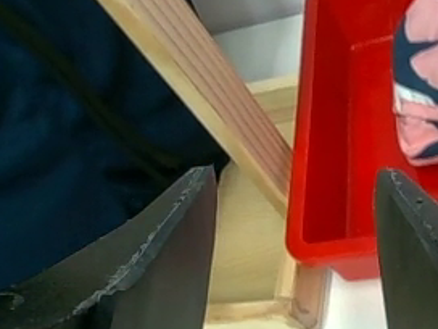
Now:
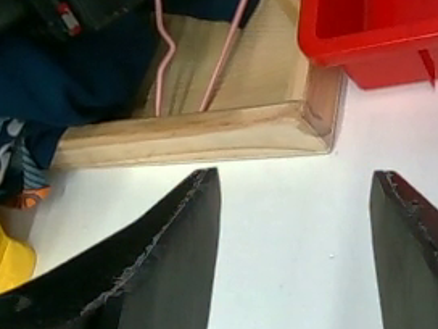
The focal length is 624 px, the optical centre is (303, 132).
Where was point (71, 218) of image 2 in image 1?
out of view
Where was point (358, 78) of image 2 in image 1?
[342, 271]
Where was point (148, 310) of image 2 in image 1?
on the gripper
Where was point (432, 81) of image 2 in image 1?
hidden
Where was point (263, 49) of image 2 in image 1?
[251, 234]
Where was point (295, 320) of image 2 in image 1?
out of view
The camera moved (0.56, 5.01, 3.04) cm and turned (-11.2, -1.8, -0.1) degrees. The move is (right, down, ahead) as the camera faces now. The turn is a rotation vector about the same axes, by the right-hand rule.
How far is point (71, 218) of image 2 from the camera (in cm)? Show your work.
Match in image 1: out of view, so can't triangulate
Depth by eye ≈ 52.9 cm
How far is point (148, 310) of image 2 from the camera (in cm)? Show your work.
Match in image 1: it moves with the camera, so can't triangulate
Depth by eye ≈ 9.2 cm
